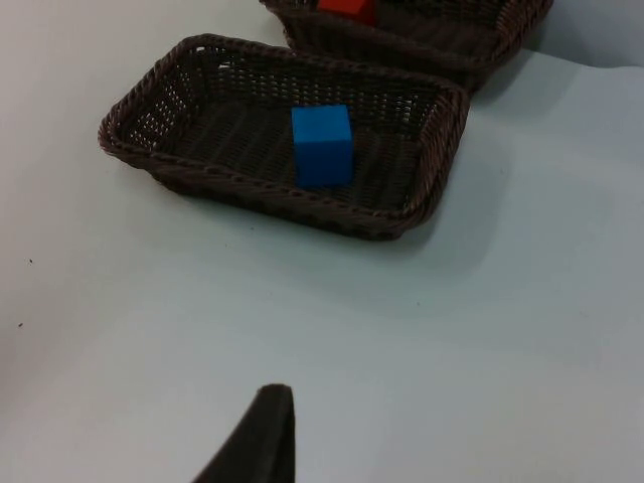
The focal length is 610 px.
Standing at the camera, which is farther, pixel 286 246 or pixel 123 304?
pixel 286 246

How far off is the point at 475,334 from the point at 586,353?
0.08m

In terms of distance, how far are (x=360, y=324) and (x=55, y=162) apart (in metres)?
0.34

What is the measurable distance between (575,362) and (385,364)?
134 millimetres

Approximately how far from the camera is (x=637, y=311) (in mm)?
468

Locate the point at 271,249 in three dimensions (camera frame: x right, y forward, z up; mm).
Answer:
(-42, 512, 8)

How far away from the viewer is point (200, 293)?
0.48 meters

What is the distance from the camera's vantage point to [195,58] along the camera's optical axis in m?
0.61

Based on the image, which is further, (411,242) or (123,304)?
(411,242)

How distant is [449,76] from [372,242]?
212 millimetres

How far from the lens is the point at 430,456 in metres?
0.39

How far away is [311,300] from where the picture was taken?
1.562 feet

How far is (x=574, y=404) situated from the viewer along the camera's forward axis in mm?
417

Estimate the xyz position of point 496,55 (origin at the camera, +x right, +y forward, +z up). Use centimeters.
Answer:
(17.0, 59.8, 19.7)

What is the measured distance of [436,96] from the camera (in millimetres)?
567

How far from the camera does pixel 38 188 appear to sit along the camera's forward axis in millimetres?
563

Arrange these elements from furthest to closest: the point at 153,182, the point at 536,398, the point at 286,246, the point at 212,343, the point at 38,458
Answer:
the point at 153,182
the point at 286,246
the point at 212,343
the point at 536,398
the point at 38,458

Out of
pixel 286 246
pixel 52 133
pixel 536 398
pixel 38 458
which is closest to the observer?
pixel 38 458

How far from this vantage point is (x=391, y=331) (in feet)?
1.50

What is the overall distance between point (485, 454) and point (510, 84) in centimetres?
43.1

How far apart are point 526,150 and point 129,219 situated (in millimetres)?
377

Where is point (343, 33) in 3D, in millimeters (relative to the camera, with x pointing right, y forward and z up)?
(23, 641, 235)

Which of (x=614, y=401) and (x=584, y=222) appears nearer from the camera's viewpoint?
(x=614, y=401)
